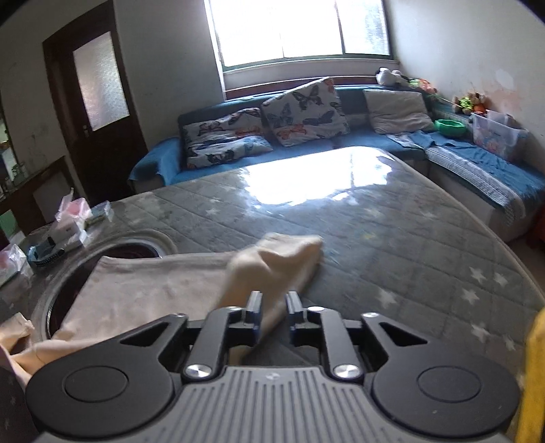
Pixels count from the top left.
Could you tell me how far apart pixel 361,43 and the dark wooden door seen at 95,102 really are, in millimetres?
about 3038 millimetres

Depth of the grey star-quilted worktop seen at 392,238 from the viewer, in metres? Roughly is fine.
about 0.31 metres

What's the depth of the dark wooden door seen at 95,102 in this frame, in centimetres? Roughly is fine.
about 184 centimetres

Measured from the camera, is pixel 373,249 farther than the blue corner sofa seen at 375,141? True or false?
false

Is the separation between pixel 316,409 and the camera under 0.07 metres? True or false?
true

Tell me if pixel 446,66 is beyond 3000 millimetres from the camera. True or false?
false

